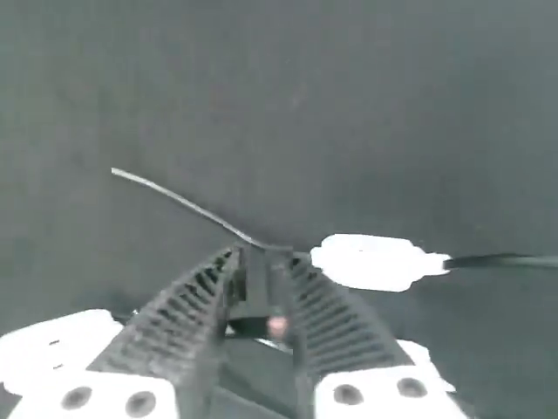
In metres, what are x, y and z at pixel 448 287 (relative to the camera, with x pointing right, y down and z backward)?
(0.107, 0.052, -0.245)

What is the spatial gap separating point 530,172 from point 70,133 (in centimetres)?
29.4

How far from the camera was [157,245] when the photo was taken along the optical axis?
0.775 feet

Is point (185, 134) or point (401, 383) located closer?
point (401, 383)

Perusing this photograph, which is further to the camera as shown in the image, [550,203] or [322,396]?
[550,203]

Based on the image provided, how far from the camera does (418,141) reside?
0.848 feet

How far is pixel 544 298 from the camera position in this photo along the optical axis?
24.7 cm

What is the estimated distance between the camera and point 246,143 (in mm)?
250

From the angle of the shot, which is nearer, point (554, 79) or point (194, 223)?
point (194, 223)

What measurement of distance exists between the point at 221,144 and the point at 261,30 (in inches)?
3.24

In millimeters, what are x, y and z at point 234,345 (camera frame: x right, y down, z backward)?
(-23, 82, -230)

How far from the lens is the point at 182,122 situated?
0.249 metres

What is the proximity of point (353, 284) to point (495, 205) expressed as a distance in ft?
0.356

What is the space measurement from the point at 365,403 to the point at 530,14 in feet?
1.025

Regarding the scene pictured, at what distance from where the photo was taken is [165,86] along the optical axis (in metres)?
0.252

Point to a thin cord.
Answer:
(185, 202)

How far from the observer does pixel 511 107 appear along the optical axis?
0.872ft

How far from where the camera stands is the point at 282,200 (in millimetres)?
246
